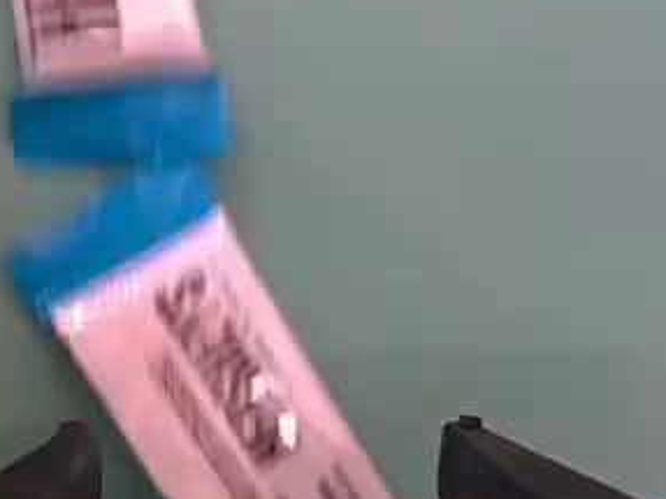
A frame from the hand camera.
I need to know: is the spot at pixel (620, 400) over 3 in from the camera? Return a boolean.

True

Which would the camera see as farther away: the spot at pixel (572, 421) or the spot at pixel (91, 77)?

Farther: the spot at pixel (572, 421)

Give me the range from the camera to the spot at pixel (662, 488).

5.7 in.

Tell me the distance from the camera to the spot at pixel (551, 96).

Roughly 5.8 in.

Is the spot at pixel (604, 186) more distant from the camera than 3.4 in? Return a boolean.

True

How far does the spot at pixel (548, 393) lie from the point of view of this shot?

5.6 in, roughly.

